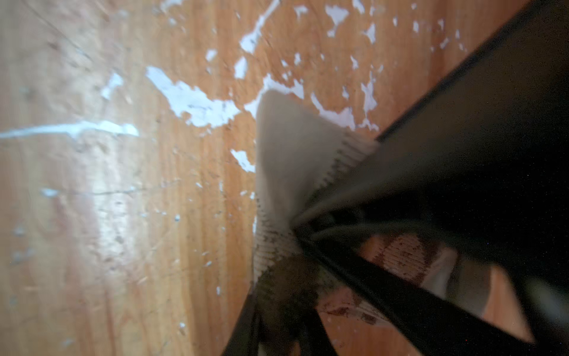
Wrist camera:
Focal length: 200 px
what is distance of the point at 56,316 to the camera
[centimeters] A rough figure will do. It's about 8 cm away.
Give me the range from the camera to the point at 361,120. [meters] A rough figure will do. Looks like 0.12 m.
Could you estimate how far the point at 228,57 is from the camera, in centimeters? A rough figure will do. I'd say 9 cm.
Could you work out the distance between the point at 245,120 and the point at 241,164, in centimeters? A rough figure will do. About 2 cm, straight-line.
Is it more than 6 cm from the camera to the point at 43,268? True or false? true
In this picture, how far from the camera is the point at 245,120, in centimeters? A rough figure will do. It's roughly 10 cm from the lens.
